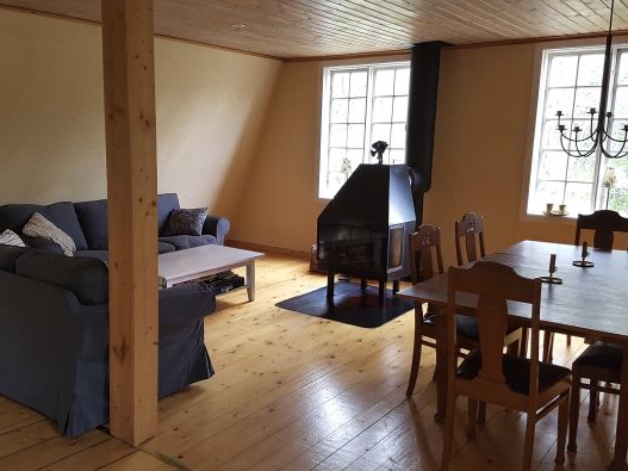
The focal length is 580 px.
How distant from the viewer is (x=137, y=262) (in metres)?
2.59

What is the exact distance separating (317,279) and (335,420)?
127 inches

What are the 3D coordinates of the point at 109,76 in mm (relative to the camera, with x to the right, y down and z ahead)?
(-900, -696, 2505)

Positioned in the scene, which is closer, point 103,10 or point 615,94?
point 103,10

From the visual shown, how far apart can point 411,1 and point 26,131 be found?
341cm

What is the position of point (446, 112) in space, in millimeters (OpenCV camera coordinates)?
(1396, -1298, 6143)

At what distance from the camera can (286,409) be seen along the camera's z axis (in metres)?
3.24

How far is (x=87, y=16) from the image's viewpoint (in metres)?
4.83

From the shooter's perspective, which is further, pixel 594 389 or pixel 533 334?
pixel 594 389

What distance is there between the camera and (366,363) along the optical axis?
3.98m

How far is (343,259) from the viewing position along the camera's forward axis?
5.48 metres

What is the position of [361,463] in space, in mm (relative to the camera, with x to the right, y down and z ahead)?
(222, 1064, 2719)

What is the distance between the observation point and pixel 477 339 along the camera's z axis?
310 cm

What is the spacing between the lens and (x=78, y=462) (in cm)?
264

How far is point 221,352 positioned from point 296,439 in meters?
1.28

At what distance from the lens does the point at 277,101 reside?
7.37 meters

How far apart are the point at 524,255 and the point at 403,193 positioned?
1.85m

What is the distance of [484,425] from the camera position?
3.15 m

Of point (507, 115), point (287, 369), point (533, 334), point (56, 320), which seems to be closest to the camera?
point (533, 334)

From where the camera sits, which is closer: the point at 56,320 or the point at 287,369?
the point at 56,320

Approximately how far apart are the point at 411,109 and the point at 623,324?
384 cm

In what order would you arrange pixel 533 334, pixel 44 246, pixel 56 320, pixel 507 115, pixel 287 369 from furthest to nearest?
pixel 507 115 → pixel 44 246 → pixel 287 369 → pixel 56 320 → pixel 533 334

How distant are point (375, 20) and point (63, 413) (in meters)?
3.64
